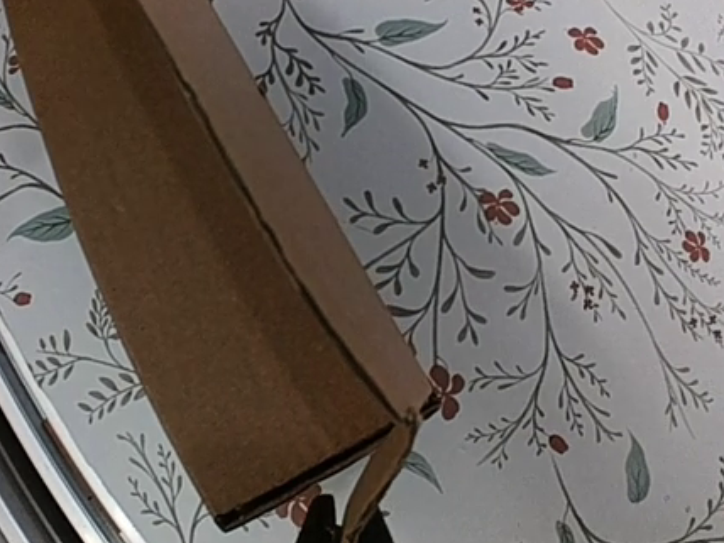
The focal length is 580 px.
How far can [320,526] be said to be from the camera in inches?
3.27

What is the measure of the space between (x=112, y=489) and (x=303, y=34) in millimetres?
203

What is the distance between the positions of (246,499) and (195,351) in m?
0.032

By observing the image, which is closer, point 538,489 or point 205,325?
point 205,325

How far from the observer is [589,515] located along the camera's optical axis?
0.191 m

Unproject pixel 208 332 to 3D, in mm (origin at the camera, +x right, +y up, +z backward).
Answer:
(-30, -12, -112)

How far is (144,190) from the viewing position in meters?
0.119

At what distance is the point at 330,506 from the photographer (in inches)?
3.50

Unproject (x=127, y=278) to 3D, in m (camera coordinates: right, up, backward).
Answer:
(-0.050, -0.002, -0.116)

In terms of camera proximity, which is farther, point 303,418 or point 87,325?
point 87,325

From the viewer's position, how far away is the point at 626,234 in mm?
216

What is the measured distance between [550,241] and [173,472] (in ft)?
0.543

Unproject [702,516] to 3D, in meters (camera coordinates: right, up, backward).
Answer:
(0.135, -0.100, -0.189)

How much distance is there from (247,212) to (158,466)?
0.416 ft

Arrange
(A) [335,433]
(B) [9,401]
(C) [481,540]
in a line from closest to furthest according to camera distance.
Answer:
(A) [335,433]
(C) [481,540]
(B) [9,401]

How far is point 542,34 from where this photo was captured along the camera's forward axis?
237 millimetres

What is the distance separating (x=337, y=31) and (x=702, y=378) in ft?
0.696

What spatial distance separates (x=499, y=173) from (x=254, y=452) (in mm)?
155

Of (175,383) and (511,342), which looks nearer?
(175,383)

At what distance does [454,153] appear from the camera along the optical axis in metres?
0.223

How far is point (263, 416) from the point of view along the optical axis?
10.9 cm

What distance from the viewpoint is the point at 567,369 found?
0.668 ft

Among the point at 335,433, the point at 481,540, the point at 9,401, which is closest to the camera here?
the point at 335,433
